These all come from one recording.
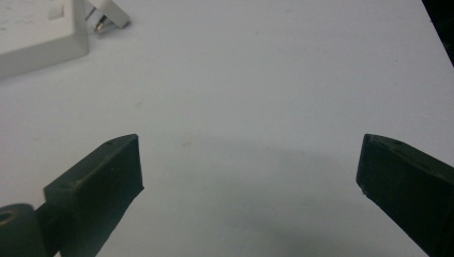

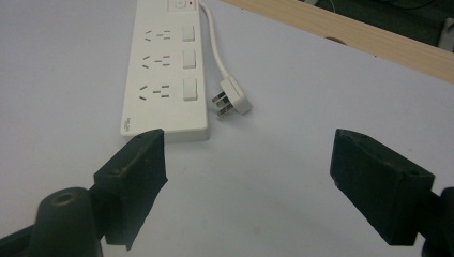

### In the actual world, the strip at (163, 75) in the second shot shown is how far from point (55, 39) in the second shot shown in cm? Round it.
About 19 centimeters.

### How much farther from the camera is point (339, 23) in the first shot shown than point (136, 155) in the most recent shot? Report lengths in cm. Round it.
16 centimeters.

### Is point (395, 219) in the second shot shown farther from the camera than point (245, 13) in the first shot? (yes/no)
No.

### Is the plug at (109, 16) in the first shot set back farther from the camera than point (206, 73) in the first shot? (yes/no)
Yes.

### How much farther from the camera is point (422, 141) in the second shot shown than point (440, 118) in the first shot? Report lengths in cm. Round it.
9 centimeters.

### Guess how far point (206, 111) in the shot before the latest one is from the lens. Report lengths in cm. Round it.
About 18 centimeters.

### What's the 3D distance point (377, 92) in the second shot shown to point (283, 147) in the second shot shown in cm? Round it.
About 14 centimeters.

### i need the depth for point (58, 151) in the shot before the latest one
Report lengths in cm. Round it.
About 17 centimeters.

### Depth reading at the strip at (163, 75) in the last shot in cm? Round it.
About 26 centimeters.

